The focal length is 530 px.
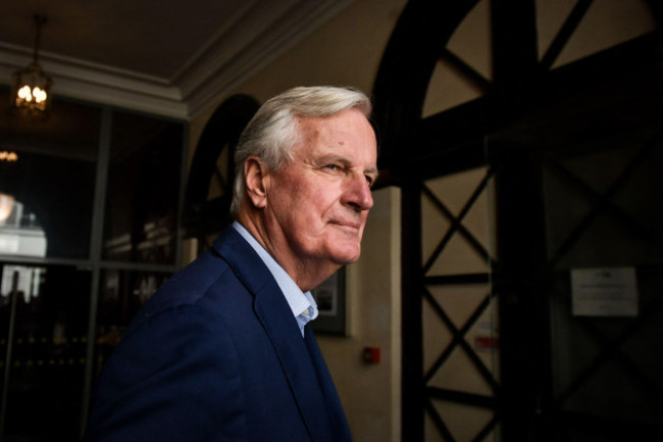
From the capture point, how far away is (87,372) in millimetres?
5520

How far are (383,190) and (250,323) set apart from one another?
2.44 m

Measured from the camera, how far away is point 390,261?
10.5 ft

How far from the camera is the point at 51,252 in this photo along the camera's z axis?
5555 millimetres

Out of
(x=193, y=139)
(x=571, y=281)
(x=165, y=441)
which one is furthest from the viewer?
(x=193, y=139)

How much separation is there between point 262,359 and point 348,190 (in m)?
0.43

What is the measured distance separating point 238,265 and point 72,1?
4.46 m

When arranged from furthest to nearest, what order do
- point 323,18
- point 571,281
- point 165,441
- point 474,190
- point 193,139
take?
point 193,139 → point 323,18 → point 474,190 → point 571,281 → point 165,441

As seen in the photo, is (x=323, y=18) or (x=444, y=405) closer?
(x=444, y=405)

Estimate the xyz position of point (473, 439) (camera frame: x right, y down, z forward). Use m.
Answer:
(0.72, 1.10, 2.66)

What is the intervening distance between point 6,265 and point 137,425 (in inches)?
217

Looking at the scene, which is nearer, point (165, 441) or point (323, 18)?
point (165, 441)

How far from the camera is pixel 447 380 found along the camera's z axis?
2.86m

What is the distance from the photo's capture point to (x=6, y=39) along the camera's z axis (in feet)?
16.6

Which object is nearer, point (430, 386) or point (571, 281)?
point (571, 281)

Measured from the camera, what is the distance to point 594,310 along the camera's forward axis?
63.9 inches

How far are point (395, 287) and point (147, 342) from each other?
2.47 m

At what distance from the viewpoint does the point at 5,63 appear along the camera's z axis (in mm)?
5301

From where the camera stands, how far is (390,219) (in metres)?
3.20

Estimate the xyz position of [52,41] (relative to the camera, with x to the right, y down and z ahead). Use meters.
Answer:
(-2.69, -1.73, 5.09)

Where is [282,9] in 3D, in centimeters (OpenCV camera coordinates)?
(-40, -173, 431)

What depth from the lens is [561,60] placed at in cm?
240

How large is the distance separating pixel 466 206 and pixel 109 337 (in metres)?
4.36
